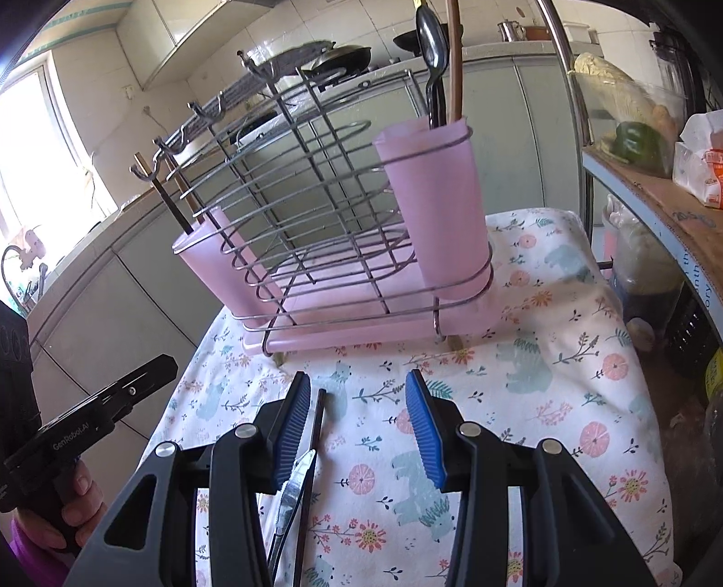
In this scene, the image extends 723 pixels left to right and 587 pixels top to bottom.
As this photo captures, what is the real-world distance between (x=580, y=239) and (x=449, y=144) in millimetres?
213

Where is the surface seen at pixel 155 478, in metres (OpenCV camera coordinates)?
(-0.056, 0.049, 0.048)

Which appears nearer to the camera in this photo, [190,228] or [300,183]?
[190,228]

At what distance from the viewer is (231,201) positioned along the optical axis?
3.331ft

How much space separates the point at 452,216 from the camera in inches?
6.04

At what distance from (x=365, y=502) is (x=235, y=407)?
0.180 metres

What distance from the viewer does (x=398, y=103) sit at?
79.6 centimetres

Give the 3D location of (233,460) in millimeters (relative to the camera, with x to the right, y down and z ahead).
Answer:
(-34, 44, 59)

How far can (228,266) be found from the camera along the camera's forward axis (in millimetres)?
238

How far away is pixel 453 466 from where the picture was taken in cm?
6.4

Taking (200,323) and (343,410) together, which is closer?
(343,410)

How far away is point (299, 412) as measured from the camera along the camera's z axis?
99 millimetres

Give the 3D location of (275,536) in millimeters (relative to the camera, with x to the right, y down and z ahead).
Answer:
(-61, 170, 135)

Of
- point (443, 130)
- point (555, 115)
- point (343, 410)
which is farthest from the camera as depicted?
point (555, 115)

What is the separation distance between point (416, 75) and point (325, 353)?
0.914 m

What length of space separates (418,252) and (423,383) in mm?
102

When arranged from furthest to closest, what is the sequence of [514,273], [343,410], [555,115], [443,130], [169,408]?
[555,115] → [169,408] → [514,273] → [343,410] → [443,130]

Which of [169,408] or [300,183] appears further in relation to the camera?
[300,183]

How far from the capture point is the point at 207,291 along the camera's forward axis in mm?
881

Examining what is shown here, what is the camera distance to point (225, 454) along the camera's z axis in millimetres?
61

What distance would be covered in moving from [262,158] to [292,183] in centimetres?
17.6

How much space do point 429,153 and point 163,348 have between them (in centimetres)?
89.1

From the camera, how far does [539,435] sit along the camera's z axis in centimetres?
13.4
